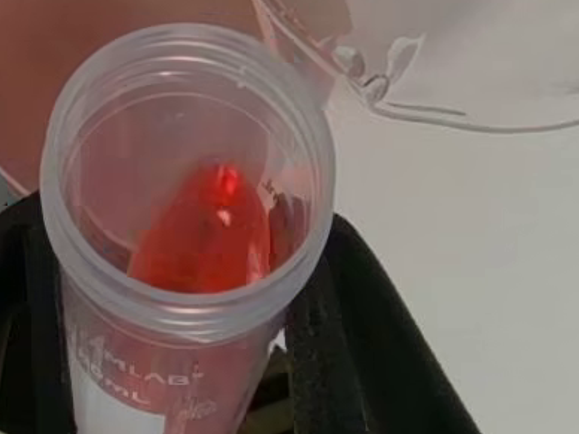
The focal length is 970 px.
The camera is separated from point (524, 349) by 34.4 centimetres.
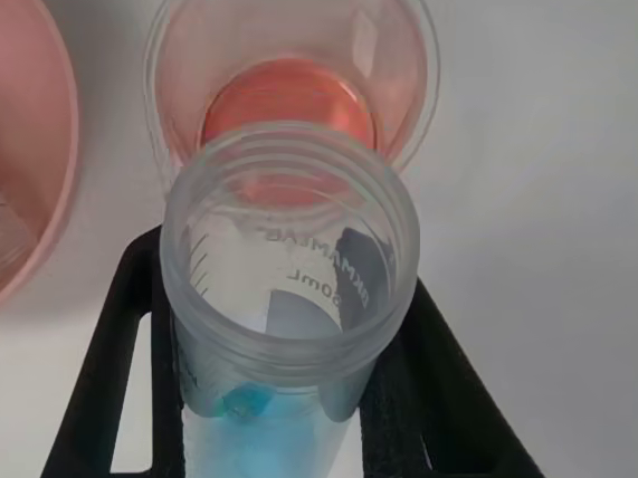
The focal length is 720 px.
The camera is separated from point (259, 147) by 10.8 centimetres.
